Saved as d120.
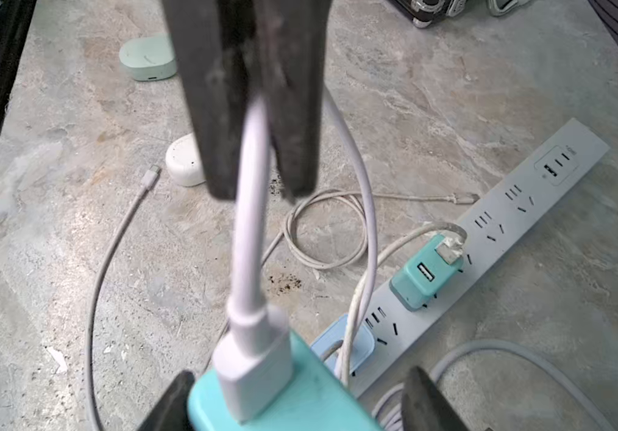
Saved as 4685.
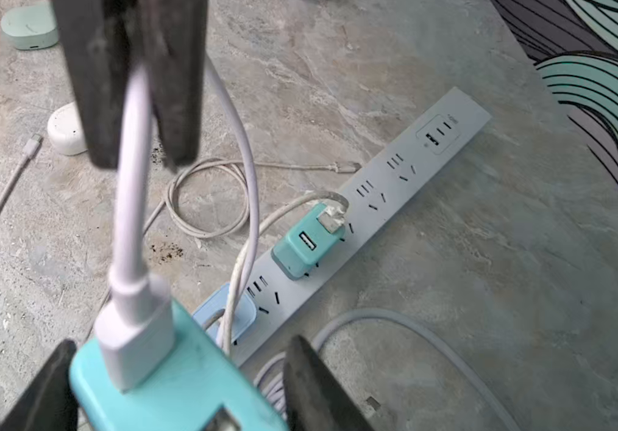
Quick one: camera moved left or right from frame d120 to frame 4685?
right

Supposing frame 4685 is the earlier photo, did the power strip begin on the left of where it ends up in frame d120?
yes

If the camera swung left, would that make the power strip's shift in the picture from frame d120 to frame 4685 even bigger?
no

